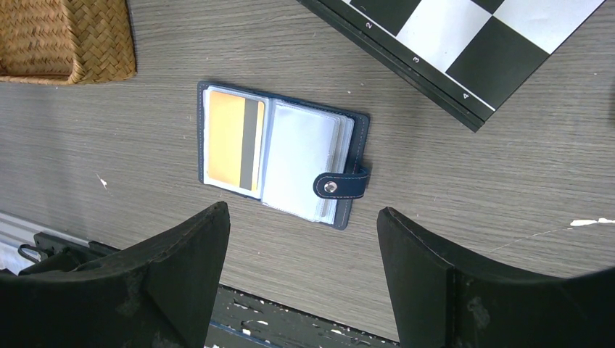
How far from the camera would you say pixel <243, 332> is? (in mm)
Approximately 383 mm.
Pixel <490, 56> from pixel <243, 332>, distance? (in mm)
Somewhere around 380 mm.
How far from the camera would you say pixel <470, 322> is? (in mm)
65 mm.
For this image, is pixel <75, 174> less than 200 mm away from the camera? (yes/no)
no
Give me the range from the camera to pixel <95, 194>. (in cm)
Roughly 42.2 cm from the viewpoint.
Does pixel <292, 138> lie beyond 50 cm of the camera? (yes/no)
no
